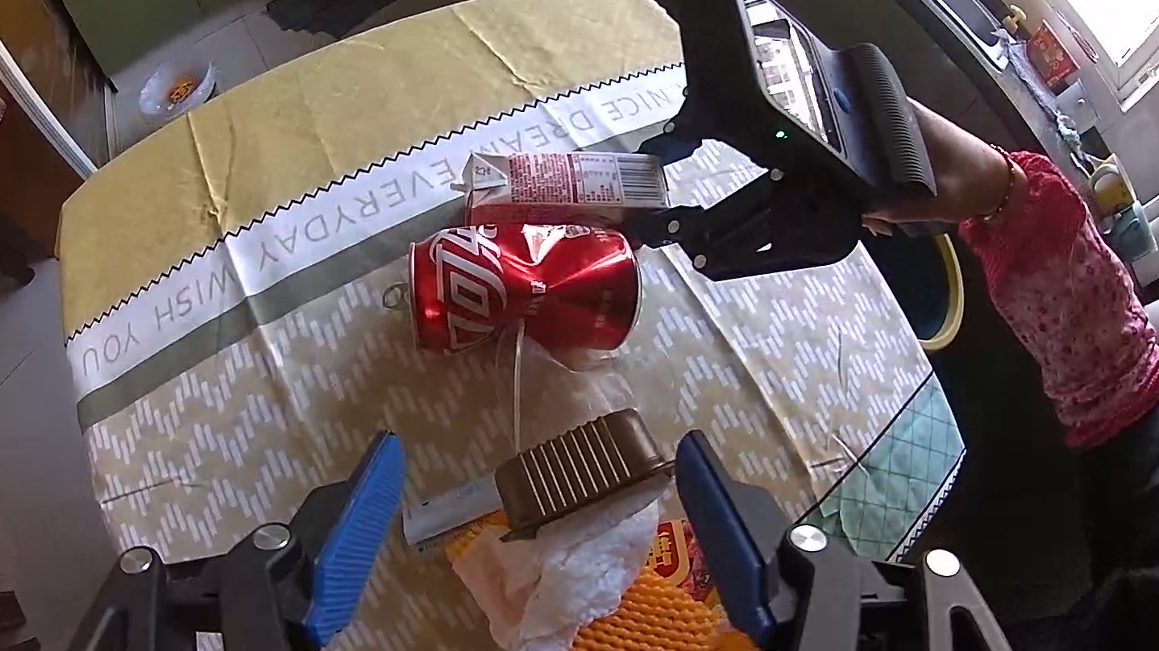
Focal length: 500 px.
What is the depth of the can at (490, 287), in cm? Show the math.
Physical span ≈ 10.5 cm
Edges: (409, 289), (639, 285)
Span in the image = √((639 − 409)² + (289 − 285)²) = 230 px
Distance from the camera = focal length × physical span ÷ span in the image = 500 × 10.5 ÷ 230 = 22.8 cm
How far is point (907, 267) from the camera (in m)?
0.49
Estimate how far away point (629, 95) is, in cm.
35.9
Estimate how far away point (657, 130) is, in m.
0.35
